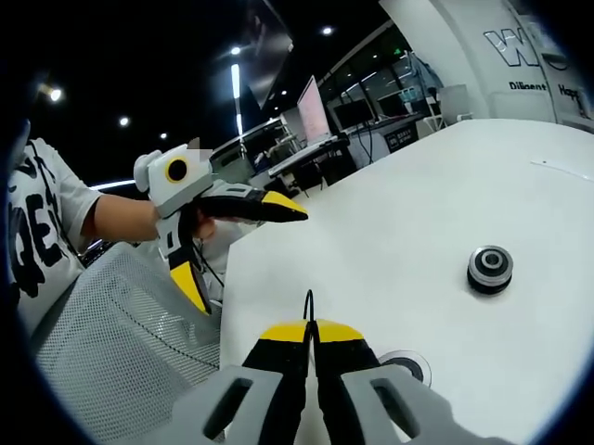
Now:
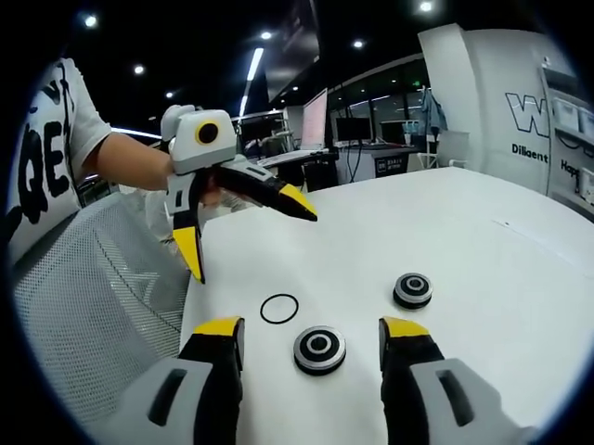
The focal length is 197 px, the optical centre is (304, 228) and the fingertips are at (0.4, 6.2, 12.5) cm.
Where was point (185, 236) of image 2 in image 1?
[182, 274]
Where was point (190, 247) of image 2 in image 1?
[189, 282]
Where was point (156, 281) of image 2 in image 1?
[182, 324]
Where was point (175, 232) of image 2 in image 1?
[172, 272]
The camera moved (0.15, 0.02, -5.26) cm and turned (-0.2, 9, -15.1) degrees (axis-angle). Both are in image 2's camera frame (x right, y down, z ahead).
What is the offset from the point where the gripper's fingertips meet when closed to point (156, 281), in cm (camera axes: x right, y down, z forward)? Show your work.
Same point in image 1: (182, 324)
Lens distortion: large, but it has little effect on this depth
With the camera's turn undone = (182, 324) rotated by (0.2, -9, 15.1) degrees = (110, 292)
Parallax in x = 110 - 156 = -46 px
Pixels from centre = 110 - 304 = -194 px
Depth = (focal length * move right - pixels from centre * move ahead) / parallax = (197 * 0.15 - (-194) * (-5.26)) / (-46) = (29.55 - 1020.44) / (-46) = -990.89 / (-46) = 21.5 cm
Right of the camera: about -21.2 cm
Down from the camera: about 7.6 cm
From the fingertips = (right, down, depth) - fingertips = (-21.2, 7.6, 21.5) - (0.4, 6.2, 12.5) = (-21.6, 1.4, 9.0) cm
Between the fingers? no
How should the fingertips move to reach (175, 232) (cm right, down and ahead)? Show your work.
Same point in image 1: (172, 272)
Lens distortion: too large to triangulate
Depth by eye: about 14.0 cm
Right of the camera: about -10.8 cm
Down from the camera: about 0.3 cm
From the fingertips = (right, down, depth) - fingertips = (-10.8, 0.3, 14.0) - (0.4, 6.2, 12.5) = (-11.2, -5.9, 1.5) cm
Between the fingers? no
